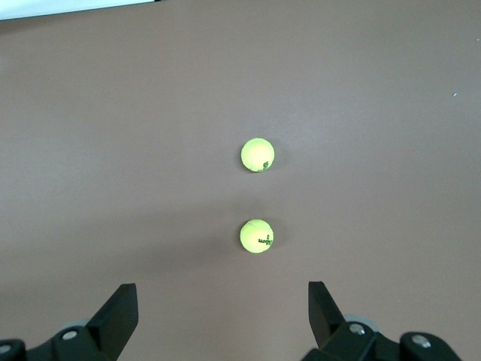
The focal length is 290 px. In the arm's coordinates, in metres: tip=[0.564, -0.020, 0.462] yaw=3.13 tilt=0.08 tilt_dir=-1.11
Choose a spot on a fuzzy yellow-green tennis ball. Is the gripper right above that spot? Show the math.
Fuzzy yellow-green tennis ball: pixel (258, 150)
Going straight down, the gripper lands at: (243, 199)
Offset right in the image: about 0.032 m
Offset up in the image: about 0.102 m
Image right, in the arm's axes = (cos(yaw), sin(yaw)) = (cos(3.13), sin(3.13)) = (-1.000, 0.012)
Image up, in the arm's axes = (-sin(yaw), cos(yaw)) = (-0.012, -1.000)
Move = offset right * image right + offset up * image up = 0.032 * (-1.000, 0.012) + 0.102 * (-0.012, -1.000) = (-0.033, -0.102) m
New position = tip + move = (0.564, -0.020) + (-0.033, -0.102) = (0.531, -0.122) m
Length of the move = sqrt((-0.033)^2 + (-0.102)^2) = 0.107 m
Lined up (within 0.02 m)? 0.107 >= 0.02, so no
